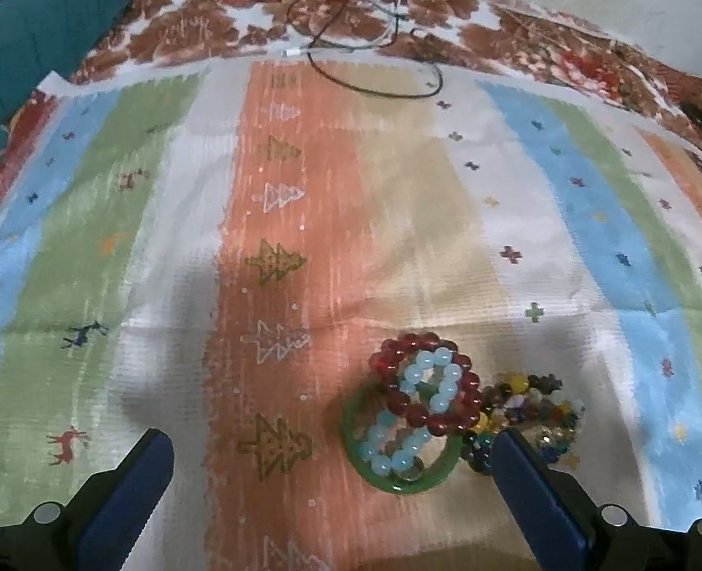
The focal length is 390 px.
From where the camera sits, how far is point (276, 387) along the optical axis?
0.22 metres

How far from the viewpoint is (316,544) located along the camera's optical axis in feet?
0.56

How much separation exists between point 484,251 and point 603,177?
265 mm

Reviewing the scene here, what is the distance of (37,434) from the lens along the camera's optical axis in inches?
7.11

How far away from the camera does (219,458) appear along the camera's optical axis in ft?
0.63

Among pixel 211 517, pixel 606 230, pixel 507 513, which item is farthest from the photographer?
pixel 606 230

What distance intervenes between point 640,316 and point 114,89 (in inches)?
26.87

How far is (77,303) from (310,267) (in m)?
0.18

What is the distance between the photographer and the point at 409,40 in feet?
1.83

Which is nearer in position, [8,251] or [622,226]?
[8,251]

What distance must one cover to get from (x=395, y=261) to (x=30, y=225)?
0.34 m

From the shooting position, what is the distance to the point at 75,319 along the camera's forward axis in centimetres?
23.1

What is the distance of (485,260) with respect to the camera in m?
0.30

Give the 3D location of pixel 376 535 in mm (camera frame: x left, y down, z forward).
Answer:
(-15, 133, 179)

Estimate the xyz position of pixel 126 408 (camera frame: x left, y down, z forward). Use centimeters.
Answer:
(13.6, 7.2, 20.0)

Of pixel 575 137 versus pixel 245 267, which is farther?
pixel 575 137

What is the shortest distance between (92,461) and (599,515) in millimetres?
246

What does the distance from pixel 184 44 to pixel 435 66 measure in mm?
393

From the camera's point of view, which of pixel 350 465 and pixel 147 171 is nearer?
pixel 350 465

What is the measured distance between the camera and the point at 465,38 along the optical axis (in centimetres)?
58.7

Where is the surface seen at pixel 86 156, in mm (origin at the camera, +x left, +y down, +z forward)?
(284, -149, 341)

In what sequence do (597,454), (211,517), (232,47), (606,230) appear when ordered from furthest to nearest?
1. (232,47)
2. (606,230)
3. (597,454)
4. (211,517)

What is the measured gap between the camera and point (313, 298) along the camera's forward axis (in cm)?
26.3
